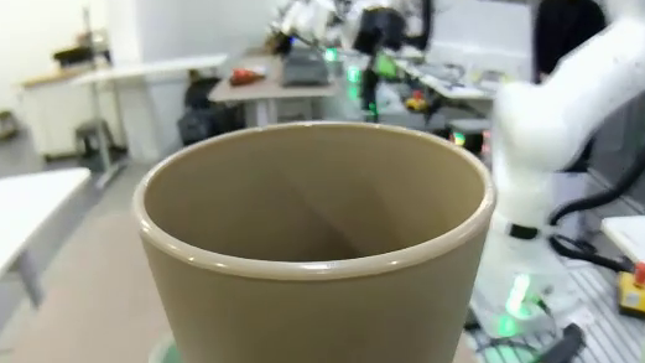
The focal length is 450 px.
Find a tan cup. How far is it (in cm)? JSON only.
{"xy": [313, 248], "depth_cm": 14.0}
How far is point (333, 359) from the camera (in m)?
0.074
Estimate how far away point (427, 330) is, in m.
0.078
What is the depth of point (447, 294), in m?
0.076
